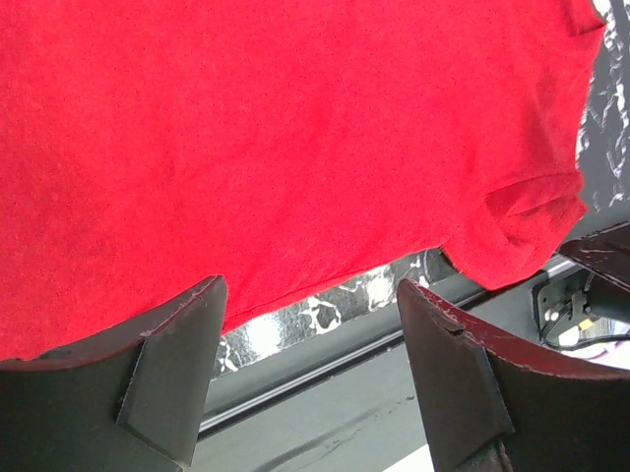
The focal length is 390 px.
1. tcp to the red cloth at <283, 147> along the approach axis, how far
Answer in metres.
0.162 m or so.
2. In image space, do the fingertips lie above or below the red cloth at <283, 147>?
The fingertips appear below the red cloth at <283, 147> in the image.
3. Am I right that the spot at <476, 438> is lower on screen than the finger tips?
Yes.
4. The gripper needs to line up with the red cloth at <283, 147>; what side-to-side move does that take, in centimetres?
Roughly 2.5 cm to the left for the red cloth at <283, 147>.
